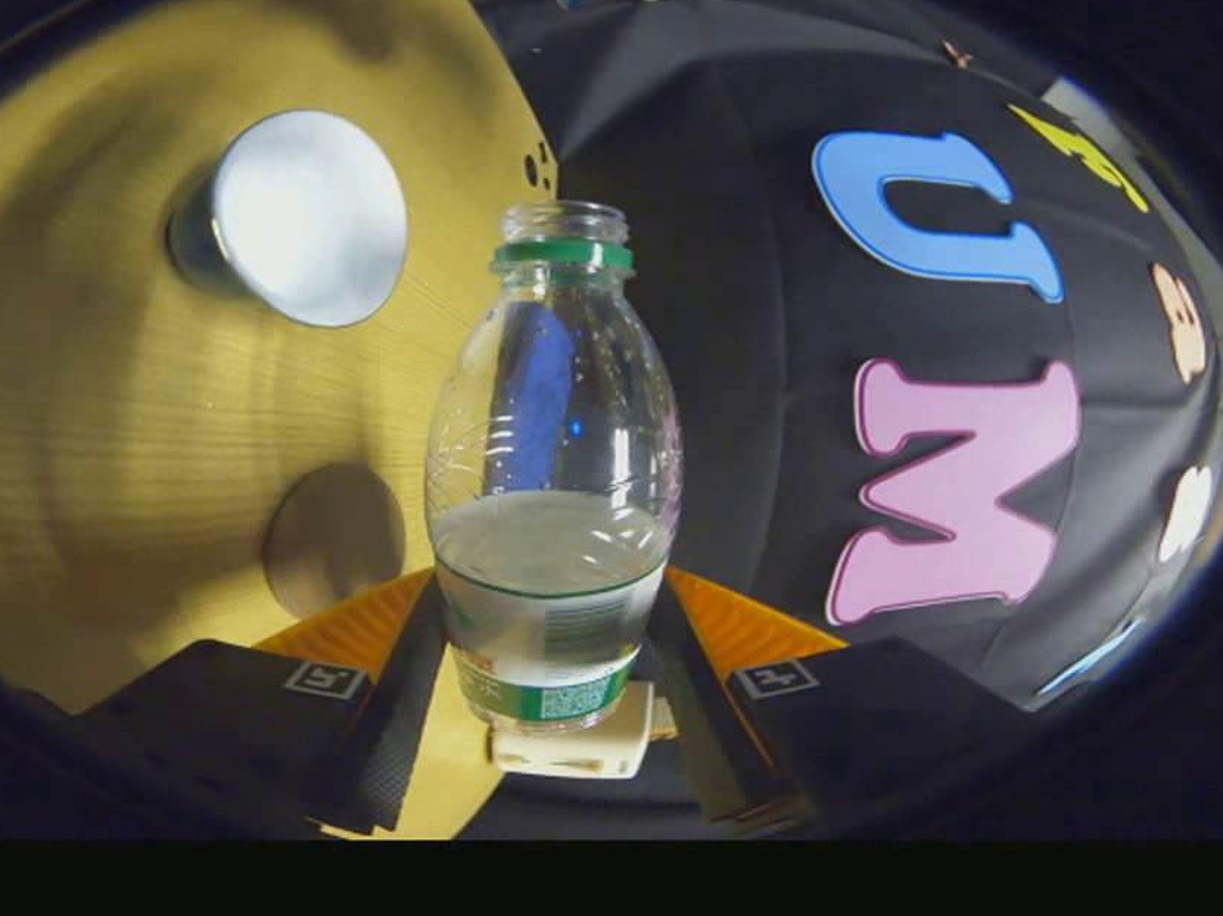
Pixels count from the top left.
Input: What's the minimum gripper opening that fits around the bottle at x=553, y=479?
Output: approx. 6.1 cm
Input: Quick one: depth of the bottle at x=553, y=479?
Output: approx. 9.9 cm
